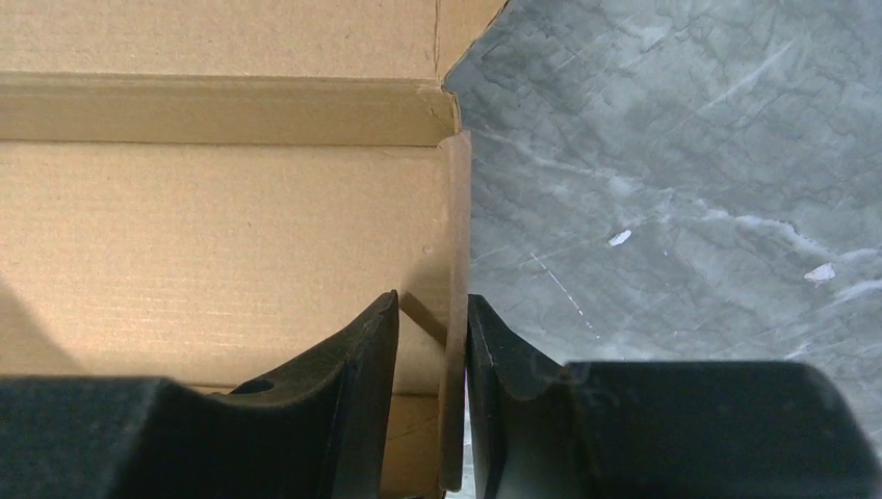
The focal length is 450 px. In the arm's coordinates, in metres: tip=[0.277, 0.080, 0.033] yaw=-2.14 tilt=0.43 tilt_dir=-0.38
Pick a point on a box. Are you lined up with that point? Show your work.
Box: at (237, 151)
Going straight down, the gripper lands at: (434, 289)
Gap right in the picture ≈ -0.067 m
Gap up in the picture ≈ 0.045 m
Picture right, in the arm's axes = (cos(yaw), sin(yaw)) = (cos(-2.14), sin(-2.14)) = (-0.539, -0.842)
Picture up, in the arm's axes = (-sin(yaw), cos(yaw)) = (0.842, -0.539)
Move = gap right · picture right + gap up · picture up = -0.067 · (-0.539, -0.842) + 0.045 · (0.842, -0.539) = (0.074, 0.032) m
New position = tip + move = (0.277, 0.080) + (0.074, 0.032) = (0.351, 0.112) m
Distance to move = √(0.074² + 0.032²) = 0.081 m
Lined up (within 0.02 m)? 0.081 ≥ 0.02, so no
